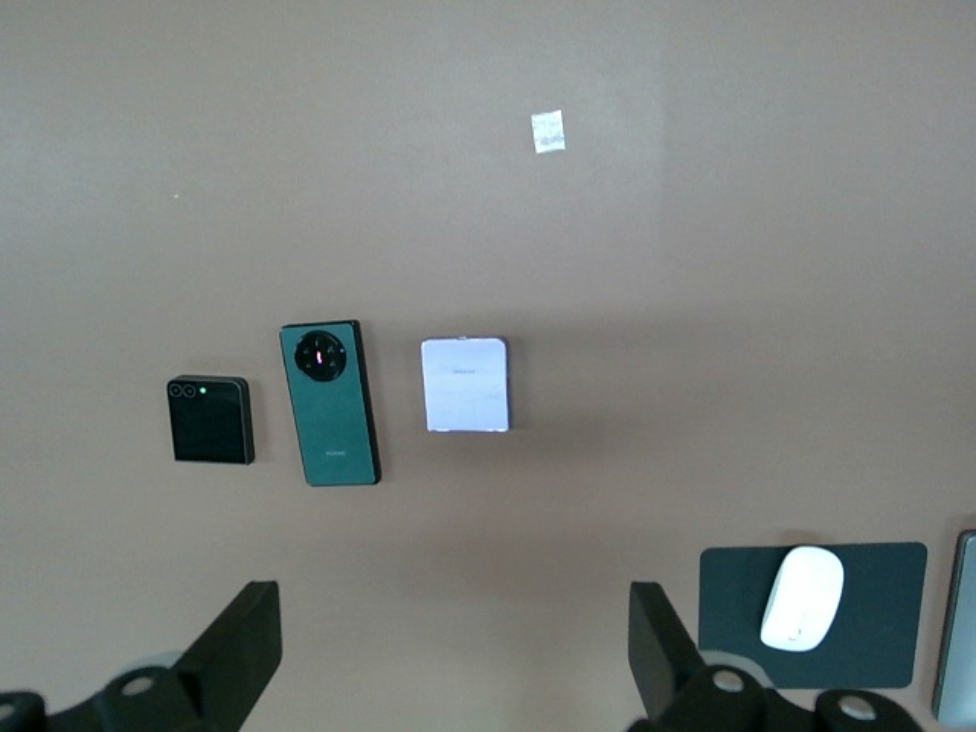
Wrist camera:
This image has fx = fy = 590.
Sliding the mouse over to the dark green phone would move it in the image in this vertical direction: up.
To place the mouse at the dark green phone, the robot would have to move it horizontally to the left in the image.
